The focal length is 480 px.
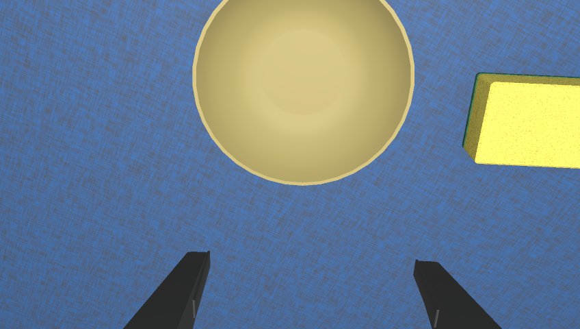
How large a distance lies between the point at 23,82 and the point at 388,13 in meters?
0.332

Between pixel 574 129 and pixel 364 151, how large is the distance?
0.178 m

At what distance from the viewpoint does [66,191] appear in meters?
0.486

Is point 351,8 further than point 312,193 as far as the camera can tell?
No

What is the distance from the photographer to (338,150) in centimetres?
43.7

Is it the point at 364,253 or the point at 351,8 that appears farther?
the point at 364,253

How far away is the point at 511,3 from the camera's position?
1.341 feet

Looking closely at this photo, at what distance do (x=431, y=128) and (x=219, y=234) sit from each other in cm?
23.8

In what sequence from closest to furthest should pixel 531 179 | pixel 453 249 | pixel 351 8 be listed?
pixel 351 8, pixel 531 179, pixel 453 249

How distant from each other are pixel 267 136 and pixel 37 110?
21.8 cm

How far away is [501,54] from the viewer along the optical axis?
42.5 cm

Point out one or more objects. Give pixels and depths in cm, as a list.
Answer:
- bowl (303, 85): 43.5 cm
- sponge (524, 120): 40.8 cm

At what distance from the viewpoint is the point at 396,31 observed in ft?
1.245

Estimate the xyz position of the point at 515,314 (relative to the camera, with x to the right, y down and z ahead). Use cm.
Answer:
(25.1, 16.6, 53.6)

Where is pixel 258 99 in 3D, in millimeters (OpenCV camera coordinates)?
(-29, -59, 440)

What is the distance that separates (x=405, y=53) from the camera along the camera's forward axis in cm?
38.3

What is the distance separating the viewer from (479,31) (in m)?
0.418

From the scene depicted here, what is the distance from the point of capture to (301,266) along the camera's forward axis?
1.694ft
